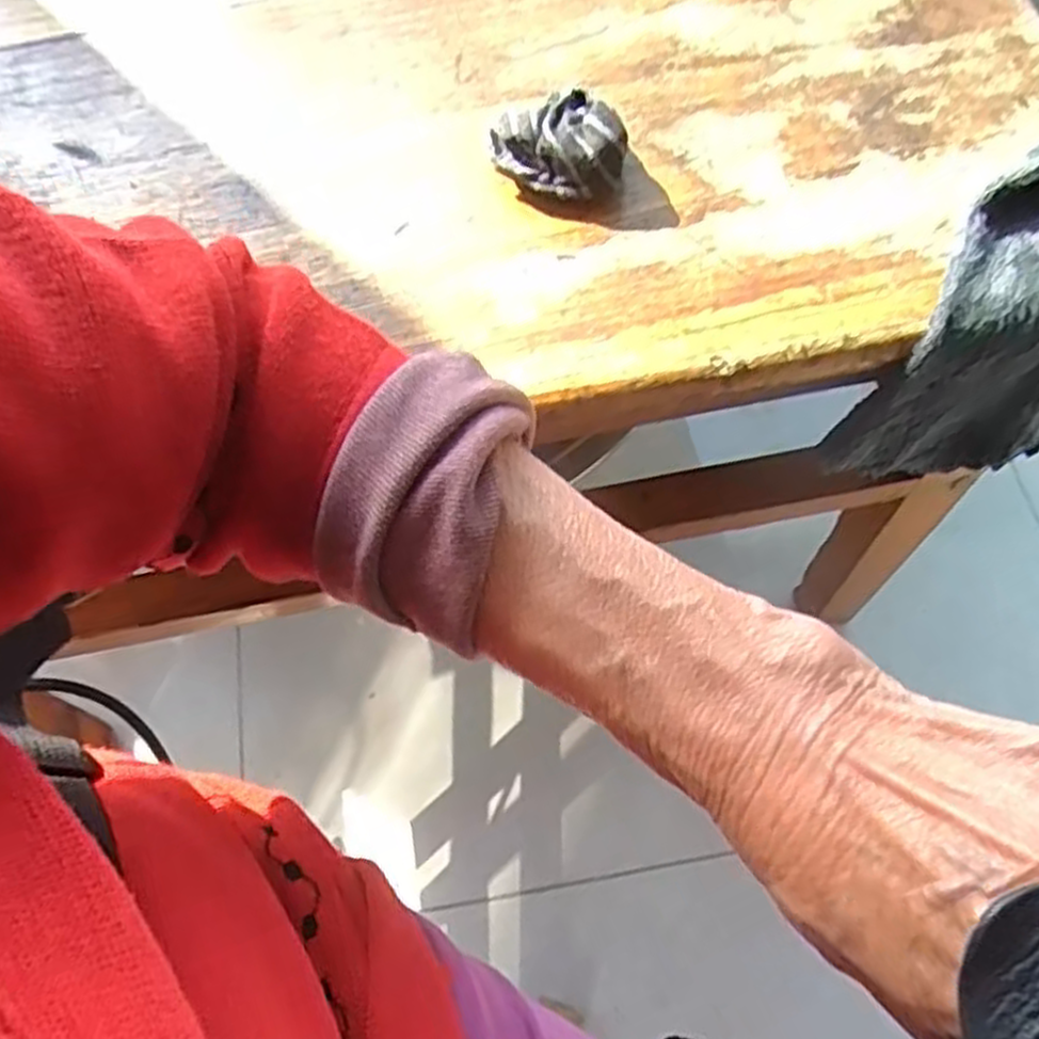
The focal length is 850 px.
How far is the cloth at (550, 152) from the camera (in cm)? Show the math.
Edge pixels: (491, 145), (628, 145)
True size ≈ 6.4 cm
Size in pixels = 628 − 491 = 137 px
Depth = focal length × true size / size in pixels = 850 × 6.4 / 137 = 39.7 cm
